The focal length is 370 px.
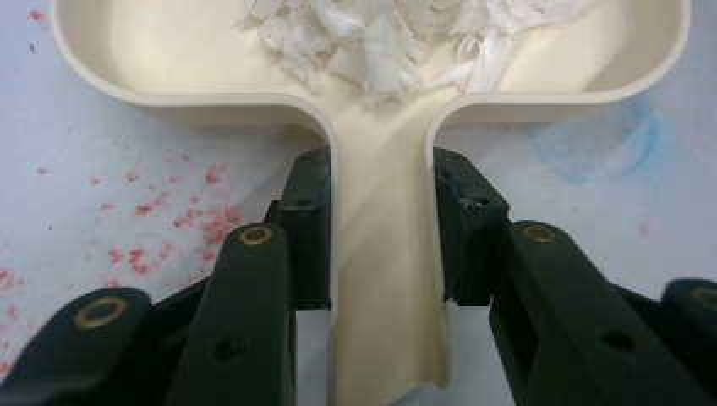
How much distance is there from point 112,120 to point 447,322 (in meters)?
0.12

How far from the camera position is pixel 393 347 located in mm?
96

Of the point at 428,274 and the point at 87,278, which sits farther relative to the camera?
the point at 87,278

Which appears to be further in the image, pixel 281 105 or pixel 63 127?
pixel 63 127

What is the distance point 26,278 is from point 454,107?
5.61 inches

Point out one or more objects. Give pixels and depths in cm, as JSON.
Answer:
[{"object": "scraps", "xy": [381, 39], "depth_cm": 10.7}]

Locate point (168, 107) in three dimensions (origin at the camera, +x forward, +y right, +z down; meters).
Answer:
(0.086, -0.045, -0.023)

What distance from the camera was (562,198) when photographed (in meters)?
0.12

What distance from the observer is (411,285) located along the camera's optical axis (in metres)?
0.10

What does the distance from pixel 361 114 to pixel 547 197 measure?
68 mm

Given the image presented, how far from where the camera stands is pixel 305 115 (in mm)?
92

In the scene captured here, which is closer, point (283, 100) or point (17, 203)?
point (283, 100)

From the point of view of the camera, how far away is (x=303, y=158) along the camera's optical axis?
0.322 ft

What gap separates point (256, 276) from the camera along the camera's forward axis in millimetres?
63

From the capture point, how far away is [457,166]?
9.1 cm

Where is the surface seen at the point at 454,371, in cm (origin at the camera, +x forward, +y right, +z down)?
(11.6, 3.0, 5.3)

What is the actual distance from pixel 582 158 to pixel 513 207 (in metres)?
0.03

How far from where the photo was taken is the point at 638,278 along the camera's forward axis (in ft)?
0.39
